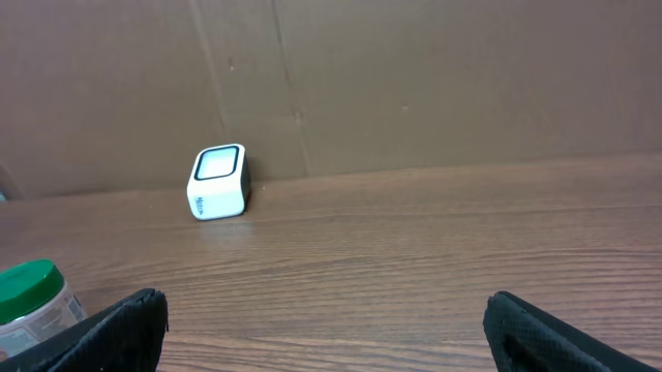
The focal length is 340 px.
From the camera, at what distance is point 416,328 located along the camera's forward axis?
307 millimetres

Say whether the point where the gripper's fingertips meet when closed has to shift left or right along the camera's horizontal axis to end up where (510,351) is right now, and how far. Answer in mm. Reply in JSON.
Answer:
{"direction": "right", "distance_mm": 46}

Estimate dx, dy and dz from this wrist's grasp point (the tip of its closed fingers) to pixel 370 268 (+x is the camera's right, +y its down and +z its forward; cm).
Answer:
(5.0, 6.3, 29.8)

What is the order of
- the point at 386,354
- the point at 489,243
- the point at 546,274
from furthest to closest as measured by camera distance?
the point at 489,243 → the point at 546,274 → the point at 386,354

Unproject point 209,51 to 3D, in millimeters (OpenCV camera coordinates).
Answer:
(-210, -237, 592)

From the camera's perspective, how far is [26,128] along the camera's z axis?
724mm

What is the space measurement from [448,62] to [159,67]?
513mm

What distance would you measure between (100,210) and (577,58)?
0.894m

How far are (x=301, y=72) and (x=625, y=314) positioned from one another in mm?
523

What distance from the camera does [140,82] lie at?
63.7 cm

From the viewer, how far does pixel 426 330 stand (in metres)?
0.304

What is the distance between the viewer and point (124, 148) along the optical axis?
2.321 feet

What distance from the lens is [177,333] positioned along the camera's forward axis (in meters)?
0.346

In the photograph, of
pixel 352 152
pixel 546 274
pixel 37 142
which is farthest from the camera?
pixel 37 142

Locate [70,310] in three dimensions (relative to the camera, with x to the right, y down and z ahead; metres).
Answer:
(-0.266, 0.130, 0.343)

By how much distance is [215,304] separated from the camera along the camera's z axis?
14.79 inches

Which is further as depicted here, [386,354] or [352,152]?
[352,152]

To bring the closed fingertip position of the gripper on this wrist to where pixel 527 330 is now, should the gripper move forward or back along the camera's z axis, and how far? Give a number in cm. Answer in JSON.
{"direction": "back", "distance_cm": 1.9}

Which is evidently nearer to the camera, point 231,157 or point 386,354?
point 386,354

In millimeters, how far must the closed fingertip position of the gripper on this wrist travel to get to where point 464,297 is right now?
284

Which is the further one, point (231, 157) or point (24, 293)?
point (231, 157)

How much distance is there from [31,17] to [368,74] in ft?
2.073

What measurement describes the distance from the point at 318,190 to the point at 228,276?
23.6cm

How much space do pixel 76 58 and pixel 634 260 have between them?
0.910 metres

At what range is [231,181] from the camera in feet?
1.777

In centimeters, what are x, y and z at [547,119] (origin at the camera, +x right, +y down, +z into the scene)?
(36.6, -10.9, 55.4)

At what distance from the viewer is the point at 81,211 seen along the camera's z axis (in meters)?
0.685
